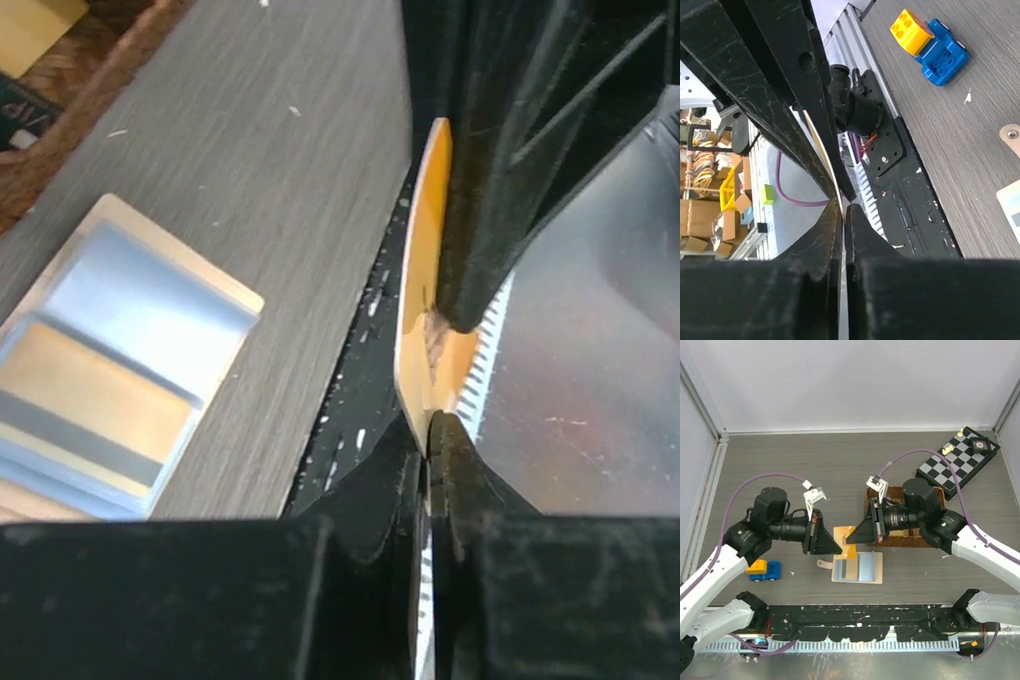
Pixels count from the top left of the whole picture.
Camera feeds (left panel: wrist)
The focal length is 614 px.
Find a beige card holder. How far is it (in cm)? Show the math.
Position in the image: (161, 301)
Edges: (7, 508), (189, 248)
Size in pixels = √((189 - 7)² + (508 - 248)²) = 317 px
Real size ≈ 15.9 cm
Distance = focal length × real size / size in pixels = 614 × 15.9 / 317 = 30.8 cm
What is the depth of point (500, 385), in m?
0.502
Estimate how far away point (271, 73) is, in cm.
42.0
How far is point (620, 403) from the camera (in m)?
0.611
